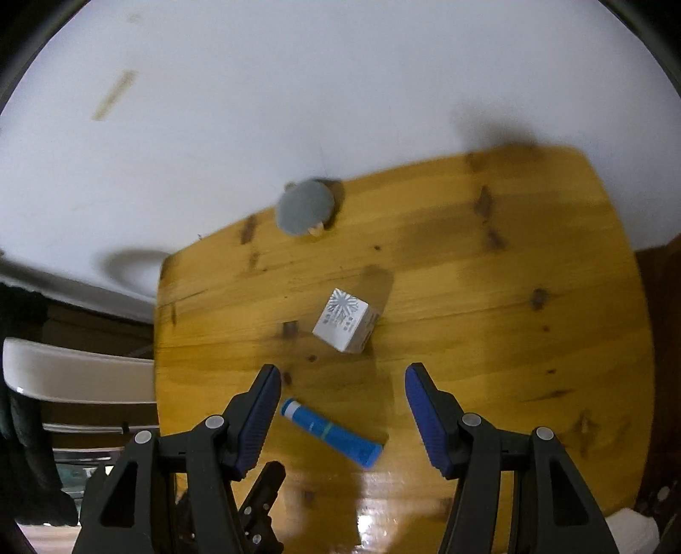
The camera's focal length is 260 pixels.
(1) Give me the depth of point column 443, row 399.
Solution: roughly 8.4cm
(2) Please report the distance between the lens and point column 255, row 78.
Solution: roughly 14.7cm
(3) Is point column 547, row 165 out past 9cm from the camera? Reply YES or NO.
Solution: YES
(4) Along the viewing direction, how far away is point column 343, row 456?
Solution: roughly 21.9cm
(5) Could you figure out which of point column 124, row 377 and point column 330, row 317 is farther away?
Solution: point column 124, row 377
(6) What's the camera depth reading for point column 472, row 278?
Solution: roughly 21.4cm
